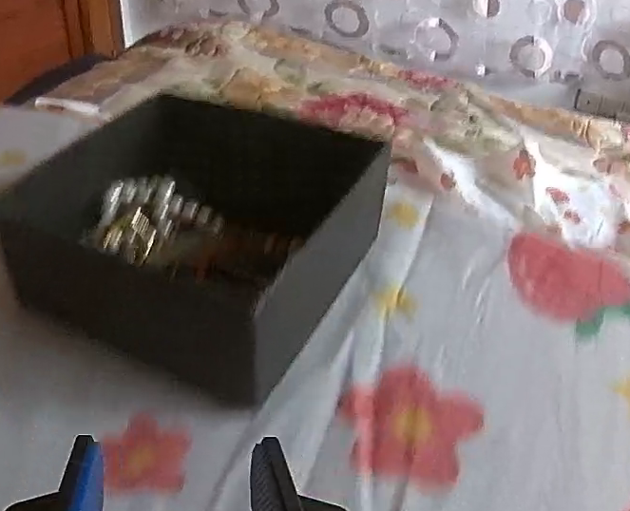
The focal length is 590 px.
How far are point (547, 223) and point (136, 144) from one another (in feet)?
2.273

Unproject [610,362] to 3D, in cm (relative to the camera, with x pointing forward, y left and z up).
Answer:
(24.1, -13.8, -4.4)

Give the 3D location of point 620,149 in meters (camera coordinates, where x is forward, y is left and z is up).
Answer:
(1.069, -0.633, 0.222)

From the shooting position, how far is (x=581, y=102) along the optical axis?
1826 millimetres

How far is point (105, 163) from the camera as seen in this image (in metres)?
0.267

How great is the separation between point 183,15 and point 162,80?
1206 millimetres

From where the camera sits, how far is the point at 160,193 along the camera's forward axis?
0.270 m

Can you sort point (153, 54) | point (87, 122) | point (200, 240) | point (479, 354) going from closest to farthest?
1. point (479, 354)
2. point (200, 240)
3. point (87, 122)
4. point (153, 54)

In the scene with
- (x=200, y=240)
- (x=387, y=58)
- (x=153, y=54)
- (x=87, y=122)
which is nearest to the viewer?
(x=200, y=240)

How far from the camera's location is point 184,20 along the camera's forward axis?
82.84 inches

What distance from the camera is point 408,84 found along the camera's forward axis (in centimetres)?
123.4

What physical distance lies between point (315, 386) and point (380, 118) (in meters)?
0.916

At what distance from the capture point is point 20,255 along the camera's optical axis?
21.2 centimetres

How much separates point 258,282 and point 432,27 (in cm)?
185.2

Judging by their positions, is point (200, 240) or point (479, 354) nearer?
point (479, 354)

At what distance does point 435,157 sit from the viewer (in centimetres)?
88.9

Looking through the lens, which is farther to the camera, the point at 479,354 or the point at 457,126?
the point at 457,126

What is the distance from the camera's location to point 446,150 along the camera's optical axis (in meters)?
0.986

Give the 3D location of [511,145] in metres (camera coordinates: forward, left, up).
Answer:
(1.029, -0.369, 0.203)

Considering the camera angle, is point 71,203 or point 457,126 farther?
point 457,126

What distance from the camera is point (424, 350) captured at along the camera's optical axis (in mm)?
238

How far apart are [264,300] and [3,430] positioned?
0.360 feet

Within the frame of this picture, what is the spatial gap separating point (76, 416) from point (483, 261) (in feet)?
0.670
